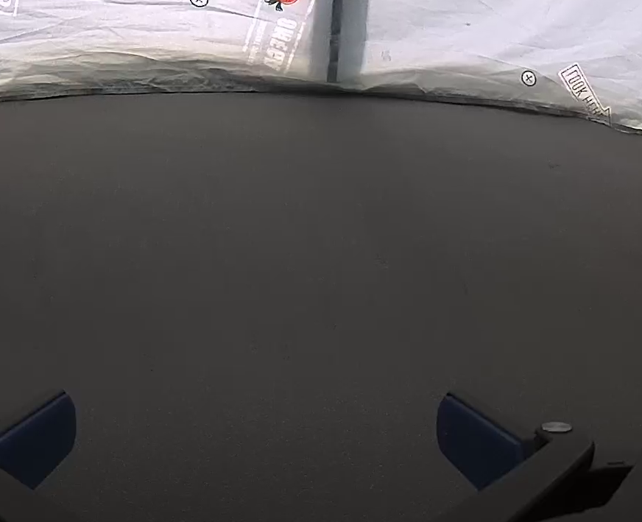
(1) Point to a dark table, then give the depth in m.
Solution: (258, 245), 0.57 m
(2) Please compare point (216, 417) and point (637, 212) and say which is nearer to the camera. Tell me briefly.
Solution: Comparing how far point (216, 417) and point (637, 212) are from the camera, the nearer is point (216, 417).
